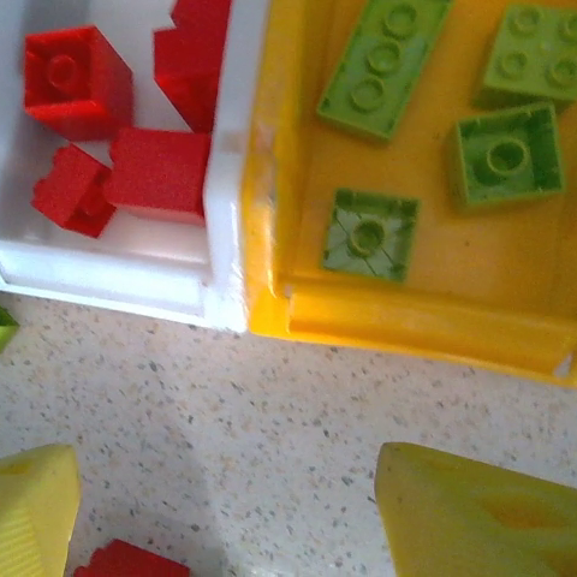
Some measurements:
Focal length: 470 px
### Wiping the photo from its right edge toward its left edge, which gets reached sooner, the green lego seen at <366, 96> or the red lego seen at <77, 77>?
the green lego

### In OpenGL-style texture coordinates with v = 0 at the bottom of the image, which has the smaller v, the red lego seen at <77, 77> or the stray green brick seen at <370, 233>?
the stray green brick

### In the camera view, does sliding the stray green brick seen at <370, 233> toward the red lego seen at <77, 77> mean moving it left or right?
left

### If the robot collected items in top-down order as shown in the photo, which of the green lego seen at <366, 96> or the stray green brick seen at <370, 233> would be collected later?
the stray green brick

